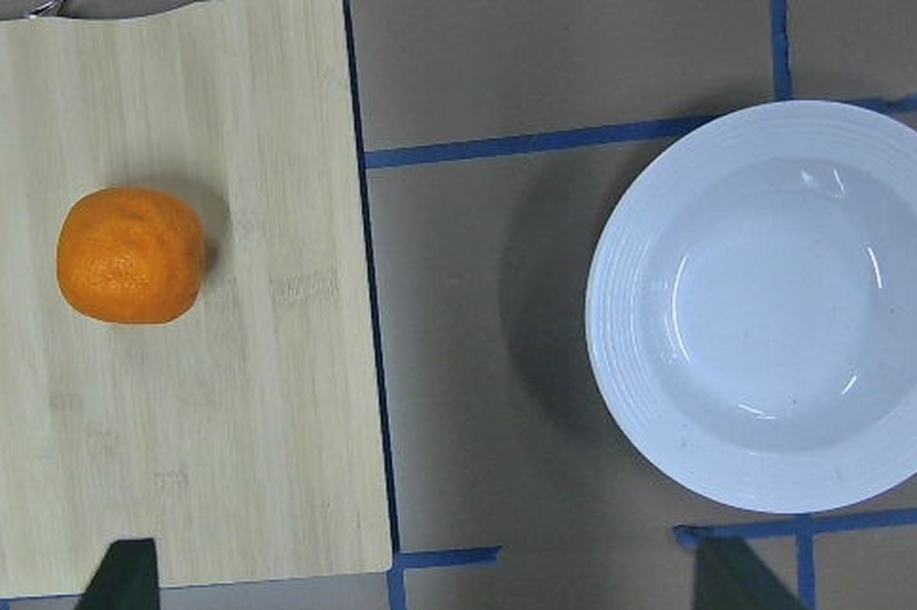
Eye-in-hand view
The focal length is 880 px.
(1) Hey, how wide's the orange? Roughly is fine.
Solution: approximately 7cm
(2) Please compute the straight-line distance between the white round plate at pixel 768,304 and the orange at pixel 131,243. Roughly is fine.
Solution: approximately 35cm
